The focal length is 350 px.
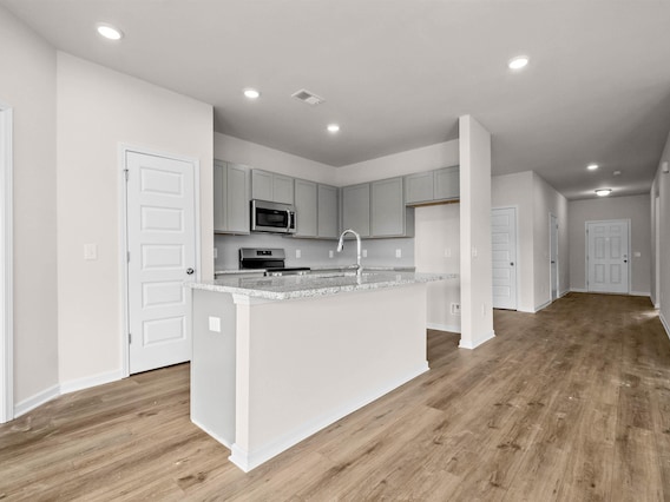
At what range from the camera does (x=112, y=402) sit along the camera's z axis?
8.54 ft

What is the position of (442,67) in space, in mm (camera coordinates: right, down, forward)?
(930, -1581, 3014)

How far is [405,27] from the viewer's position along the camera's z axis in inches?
97.7

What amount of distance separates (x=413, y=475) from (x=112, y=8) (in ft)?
10.9

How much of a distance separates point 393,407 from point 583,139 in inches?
182

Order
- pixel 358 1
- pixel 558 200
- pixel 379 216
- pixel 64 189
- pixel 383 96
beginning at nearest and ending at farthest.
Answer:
pixel 358 1, pixel 64 189, pixel 383 96, pixel 379 216, pixel 558 200

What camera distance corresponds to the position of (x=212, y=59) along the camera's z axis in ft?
9.47

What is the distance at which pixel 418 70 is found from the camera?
10.0 ft

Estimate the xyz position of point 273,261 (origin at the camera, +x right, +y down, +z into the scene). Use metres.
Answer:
(-0.91, 0.15, 5.18)

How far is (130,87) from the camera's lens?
3136 mm

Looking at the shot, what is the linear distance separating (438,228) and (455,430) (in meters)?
3.47

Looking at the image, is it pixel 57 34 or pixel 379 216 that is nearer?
pixel 57 34

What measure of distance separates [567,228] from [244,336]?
34.9 ft

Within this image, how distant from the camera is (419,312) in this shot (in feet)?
10.6

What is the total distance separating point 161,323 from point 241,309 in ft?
6.21

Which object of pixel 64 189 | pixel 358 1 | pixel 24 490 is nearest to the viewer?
pixel 24 490

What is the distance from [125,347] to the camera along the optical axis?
10.1 feet

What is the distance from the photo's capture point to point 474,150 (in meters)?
4.19

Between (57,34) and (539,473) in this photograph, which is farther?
(57,34)

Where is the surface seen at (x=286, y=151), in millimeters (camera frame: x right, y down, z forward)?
(-760, -1549, 5457)

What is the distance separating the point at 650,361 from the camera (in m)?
3.55

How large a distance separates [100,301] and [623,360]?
198 inches

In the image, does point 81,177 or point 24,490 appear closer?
point 24,490
